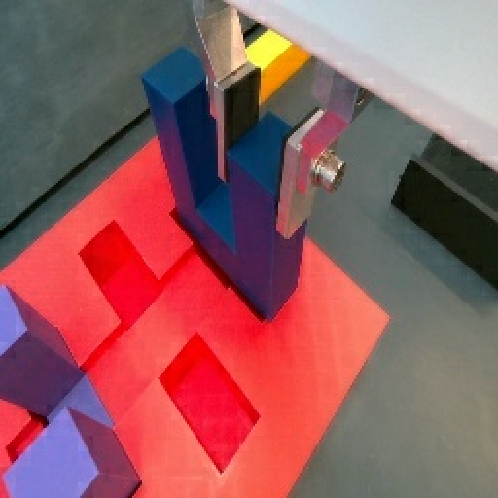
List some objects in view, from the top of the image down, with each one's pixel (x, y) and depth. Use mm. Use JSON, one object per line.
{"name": "yellow block", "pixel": [277, 59], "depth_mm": 364}
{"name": "red board with slots", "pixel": [203, 395], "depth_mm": 235}

